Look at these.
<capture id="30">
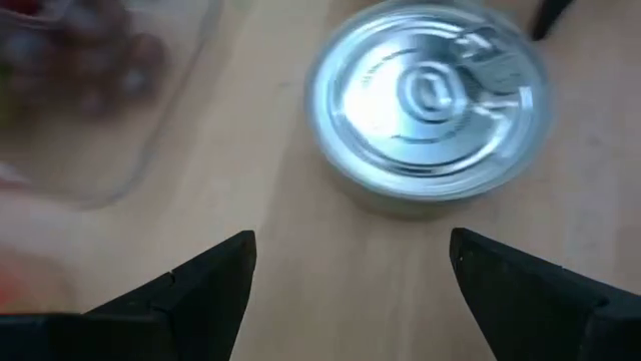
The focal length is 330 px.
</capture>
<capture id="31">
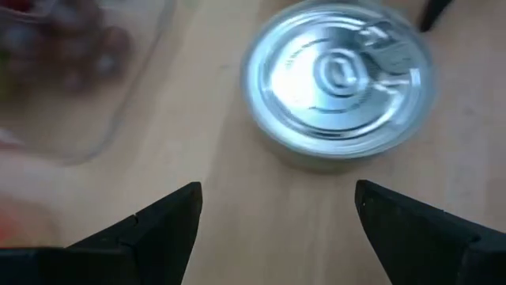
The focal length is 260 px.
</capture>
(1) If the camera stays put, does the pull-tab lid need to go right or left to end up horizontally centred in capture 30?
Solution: left
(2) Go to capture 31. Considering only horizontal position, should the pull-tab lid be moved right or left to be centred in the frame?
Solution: left
